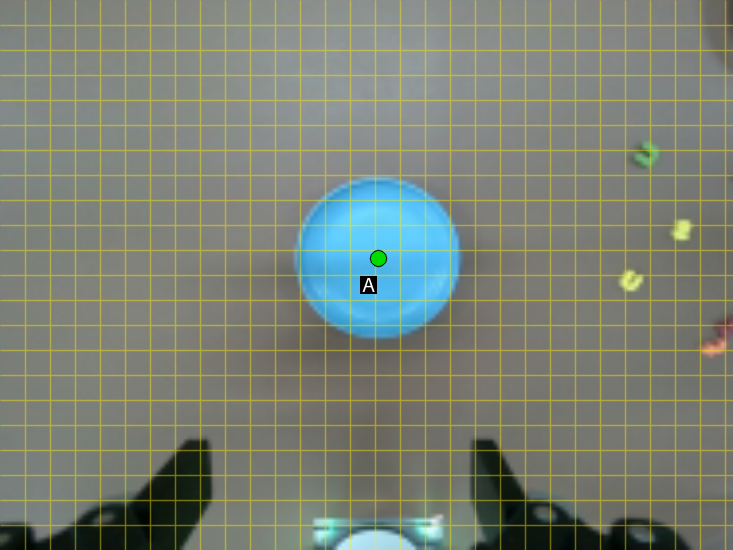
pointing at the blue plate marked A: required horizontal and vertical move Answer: Right: 1 inch / up: 2 inches.
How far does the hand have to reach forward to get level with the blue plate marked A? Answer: About 16 inches.
